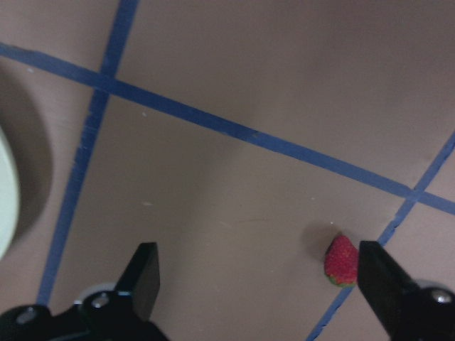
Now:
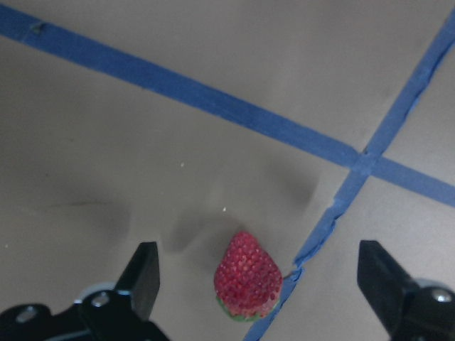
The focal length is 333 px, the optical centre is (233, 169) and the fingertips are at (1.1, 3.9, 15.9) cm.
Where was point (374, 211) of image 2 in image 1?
[418, 223]
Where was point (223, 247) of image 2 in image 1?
[327, 244]
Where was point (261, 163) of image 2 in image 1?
[355, 196]
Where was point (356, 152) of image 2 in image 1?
[409, 189]
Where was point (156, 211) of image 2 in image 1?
[294, 224]
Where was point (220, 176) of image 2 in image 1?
[332, 204]
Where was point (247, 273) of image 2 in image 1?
[348, 259]
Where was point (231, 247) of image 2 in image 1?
[336, 244]
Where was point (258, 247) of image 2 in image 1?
[351, 244]
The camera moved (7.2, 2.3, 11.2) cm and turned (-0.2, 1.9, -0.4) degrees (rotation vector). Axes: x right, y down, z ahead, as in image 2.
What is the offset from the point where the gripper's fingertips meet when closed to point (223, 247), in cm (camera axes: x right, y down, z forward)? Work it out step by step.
In image 1: (327, 244)
Lens distortion: small
Corrected for the turn = (327, 244) rotated by (0.2, -1.9, 0.4) degrees = (315, 243)
Shift in x = 315 − 223 = 92 px
Pixels from centre = 315 − 233 = 82 px
Depth = (focal length × move right − pixels from centre × move ahead) / shift = (333 × 7.2 − 82 × 11.2) / 92 = (2397.6 − 918.4) / 92 = 1479.2 / 92 = 16.1 cm
Right of the camera = (x − centre x) × depth / focal length = (223 − 233) × 16.1 / 333 = -0.5 cm
Down from the camera = (y − centre y) × depth / focal length = (247 − 169) × 16.1 / 333 = 3.8 cm
Offset = (right, down, depth) − fingertips = (-0.5, 3.8, 16.1) − (1.1, 3.9, 15.9) = (-1.6, -0.1, 0.2) cm
Is that point where the fingertips would close? yes
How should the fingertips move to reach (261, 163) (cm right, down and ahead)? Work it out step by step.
In image 1: (355, 196)
Lens distortion: small
Corrected for the turn = (355, 196) rotated by (0.2, -1.9, 0.4) degrees = (342, 195)
Shift in x = 342 − 261 = 81 px
Pixels from centre = 342 − 233 = 109 px
Depth = (focal length × move right − pixels from centre × move ahead) / shift = (333 × 7.2 − 109 × 11.2) / 81 = (2397.6 − 1220.8) / 81 = 1176.8 / 81 = 14.5 cm
Right of the camera = (x − centre x) × depth / focal length = (261 − 233) × 14.5 / 333 = 1.2 cm
Down from the camera = (y − centre y) × depth / focal length = (163 − 169) × 14.5 / 333 = -0.3 cm
Offset = (right, down, depth) − fingertips = (1.2, -0.3, 14.5) − (1.1, 3.9, 15.9) = (0.1, -4.2, -1.4) cm
Is that point where the fingertips would close? no
